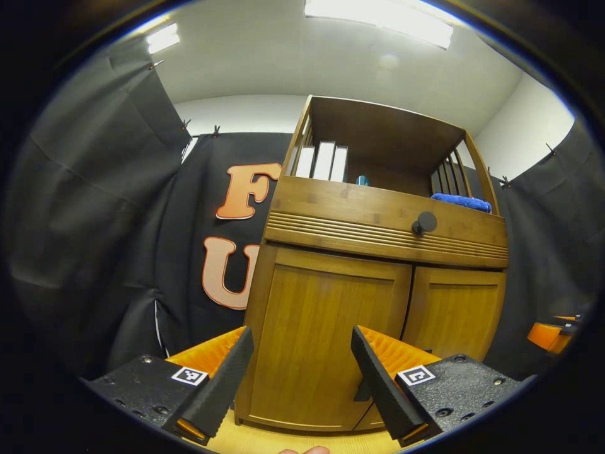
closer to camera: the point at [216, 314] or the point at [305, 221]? point at [305, 221]
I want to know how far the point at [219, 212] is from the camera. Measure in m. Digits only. 0.792
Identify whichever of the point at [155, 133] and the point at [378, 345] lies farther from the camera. point at [155, 133]
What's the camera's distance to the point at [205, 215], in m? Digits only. 0.801
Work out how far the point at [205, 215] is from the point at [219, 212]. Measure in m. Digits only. 0.073
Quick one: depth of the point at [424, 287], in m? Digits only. 0.293
